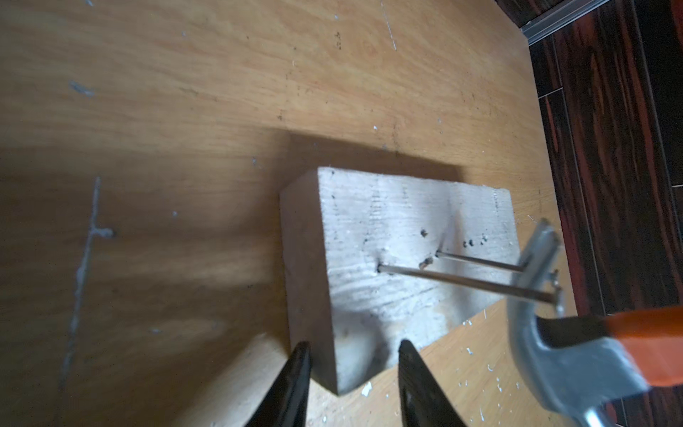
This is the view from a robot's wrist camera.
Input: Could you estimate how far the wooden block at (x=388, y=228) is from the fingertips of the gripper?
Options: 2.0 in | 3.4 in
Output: 2.0 in
